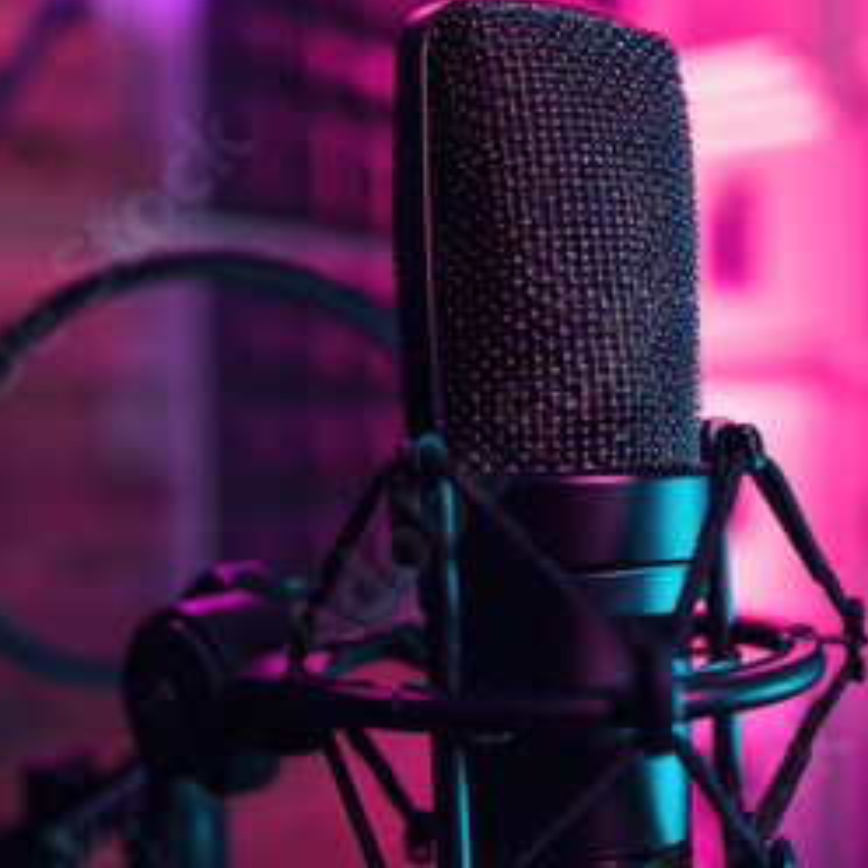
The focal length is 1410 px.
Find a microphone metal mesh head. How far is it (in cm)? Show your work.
Position in the image: (547, 239)
Edge pixels: (516, 1), (572, 470)
Apparent span = √((572 − 516)² + (470 − 1)²) = 472 px
Real span ≈ 7.6 cm
Depth = focal length × real span / apparent span = 1410 × 7.6 / 472 = 22.7 cm
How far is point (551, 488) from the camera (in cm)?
21.5
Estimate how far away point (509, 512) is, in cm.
21.6
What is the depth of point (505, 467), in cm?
22.2
